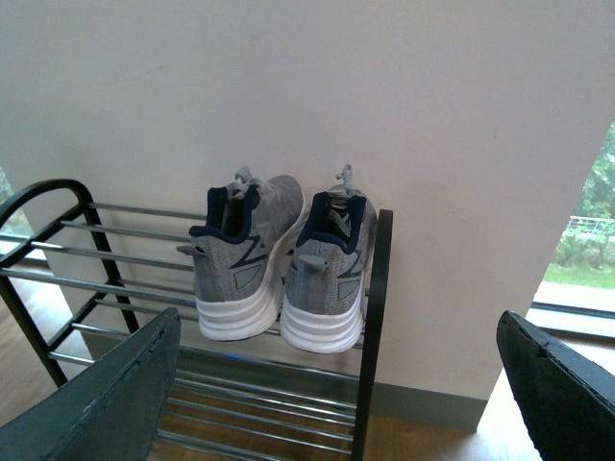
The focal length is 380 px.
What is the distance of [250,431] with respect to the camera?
0.84 m

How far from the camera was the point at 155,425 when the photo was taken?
87mm

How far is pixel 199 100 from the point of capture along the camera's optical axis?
53.9 centimetres

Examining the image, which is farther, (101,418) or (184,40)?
(184,40)

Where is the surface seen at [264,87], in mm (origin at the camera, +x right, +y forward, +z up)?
(-58, 512, 197)

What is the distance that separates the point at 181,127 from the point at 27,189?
0.721 ft

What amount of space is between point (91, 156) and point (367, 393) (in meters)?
0.56

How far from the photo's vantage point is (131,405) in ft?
0.25

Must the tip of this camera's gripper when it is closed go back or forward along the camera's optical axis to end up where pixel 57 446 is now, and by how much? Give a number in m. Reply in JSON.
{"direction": "back", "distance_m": 0.043}

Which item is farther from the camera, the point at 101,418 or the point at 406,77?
the point at 406,77

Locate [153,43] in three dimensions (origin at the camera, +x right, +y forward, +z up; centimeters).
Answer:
(-20.7, 50.8, 25.6)

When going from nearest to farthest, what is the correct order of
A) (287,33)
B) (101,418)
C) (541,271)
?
(101,418), (287,33), (541,271)

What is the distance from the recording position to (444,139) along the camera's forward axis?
504 mm

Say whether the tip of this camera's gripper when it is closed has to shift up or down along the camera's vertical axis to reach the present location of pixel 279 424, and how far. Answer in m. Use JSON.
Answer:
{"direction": "down", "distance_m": 0.404}

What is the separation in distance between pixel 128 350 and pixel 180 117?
1.766ft

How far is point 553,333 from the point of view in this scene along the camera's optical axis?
114.0 centimetres

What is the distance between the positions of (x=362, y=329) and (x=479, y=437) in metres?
0.65

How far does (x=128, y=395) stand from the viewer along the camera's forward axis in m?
0.07

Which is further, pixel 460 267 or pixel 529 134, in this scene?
pixel 460 267

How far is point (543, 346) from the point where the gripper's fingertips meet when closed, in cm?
4.7

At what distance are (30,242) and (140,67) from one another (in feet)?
0.99

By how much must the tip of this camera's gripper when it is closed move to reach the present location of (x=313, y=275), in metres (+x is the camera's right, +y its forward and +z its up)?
(-0.003, 0.223, -0.011)

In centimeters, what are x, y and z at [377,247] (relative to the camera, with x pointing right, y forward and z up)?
(7.6, 42.1, -1.4)

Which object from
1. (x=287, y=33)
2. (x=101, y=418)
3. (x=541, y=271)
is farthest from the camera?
(x=541, y=271)

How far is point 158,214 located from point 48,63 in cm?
26.4

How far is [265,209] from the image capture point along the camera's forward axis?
386mm

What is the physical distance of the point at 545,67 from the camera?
1.442ft
